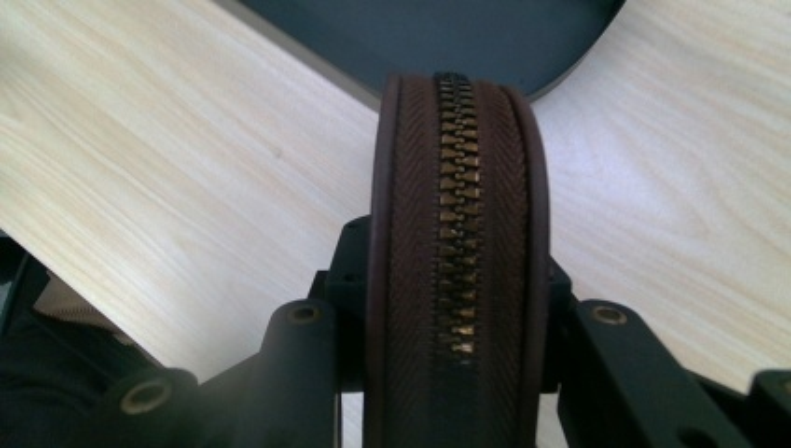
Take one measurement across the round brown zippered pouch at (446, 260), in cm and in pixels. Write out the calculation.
Actual size: about 2.9 cm
Edge pixels: (369, 259), (546, 263)
Size in pixels = sqrt((546 - 369)^2 + (263 - 259)^2) = 177 px
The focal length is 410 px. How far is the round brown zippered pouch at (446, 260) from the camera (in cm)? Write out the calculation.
Distance = focal length * actual size / size in pixels = 410 * 2.9 / 177 = 6.7 cm
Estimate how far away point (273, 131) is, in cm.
22.7
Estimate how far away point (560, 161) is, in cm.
19.9
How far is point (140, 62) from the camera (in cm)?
24.0
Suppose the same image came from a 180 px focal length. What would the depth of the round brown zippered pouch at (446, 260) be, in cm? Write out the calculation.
Distance = focal length * actual size / size in pixels = 180 * 2.9 / 177 = 2.9 cm
